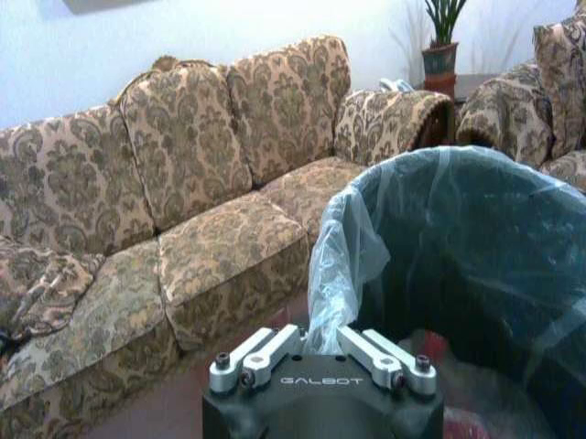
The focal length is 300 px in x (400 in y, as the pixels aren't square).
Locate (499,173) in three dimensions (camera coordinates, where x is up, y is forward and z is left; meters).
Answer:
(0.029, 0.235, -0.162)

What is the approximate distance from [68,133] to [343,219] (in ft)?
5.087

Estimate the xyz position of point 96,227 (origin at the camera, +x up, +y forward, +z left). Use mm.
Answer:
(-17, 1373, 927)

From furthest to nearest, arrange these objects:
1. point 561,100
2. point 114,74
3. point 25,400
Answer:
1. point 114,74
2. point 561,100
3. point 25,400

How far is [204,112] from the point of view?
5.048 feet

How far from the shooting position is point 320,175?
1.555 m

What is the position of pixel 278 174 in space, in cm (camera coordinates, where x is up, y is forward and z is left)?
(20.7, 170.1, 10.0)

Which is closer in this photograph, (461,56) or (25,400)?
(25,400)

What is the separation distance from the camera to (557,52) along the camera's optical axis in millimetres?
1122

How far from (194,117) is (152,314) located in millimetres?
815

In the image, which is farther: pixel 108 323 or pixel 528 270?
pixel 108 323

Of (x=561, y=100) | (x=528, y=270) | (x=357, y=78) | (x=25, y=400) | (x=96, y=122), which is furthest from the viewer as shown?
(x=357, y=78)

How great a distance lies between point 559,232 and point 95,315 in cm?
122.3

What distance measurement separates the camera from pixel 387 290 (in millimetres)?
281

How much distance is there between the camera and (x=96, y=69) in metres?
1.544

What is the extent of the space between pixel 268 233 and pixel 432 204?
95.6 centimetres

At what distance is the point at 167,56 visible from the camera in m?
1.625

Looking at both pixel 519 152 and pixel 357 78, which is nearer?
pixel 519 152

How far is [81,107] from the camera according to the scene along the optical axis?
5.078ft

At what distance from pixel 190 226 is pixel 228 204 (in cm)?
20.6

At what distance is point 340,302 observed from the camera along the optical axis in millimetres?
183

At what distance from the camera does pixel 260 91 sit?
5.331ft

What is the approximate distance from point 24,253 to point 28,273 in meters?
0.098
